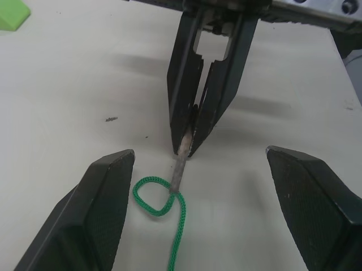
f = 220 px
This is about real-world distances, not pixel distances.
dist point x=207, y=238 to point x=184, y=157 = 39 mm
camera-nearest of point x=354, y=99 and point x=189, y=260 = point x=189, y=260
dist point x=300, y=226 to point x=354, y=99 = 128 mm
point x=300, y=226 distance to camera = 74 mm
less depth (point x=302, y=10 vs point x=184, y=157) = point x=302, y=10
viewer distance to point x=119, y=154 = 95 mm
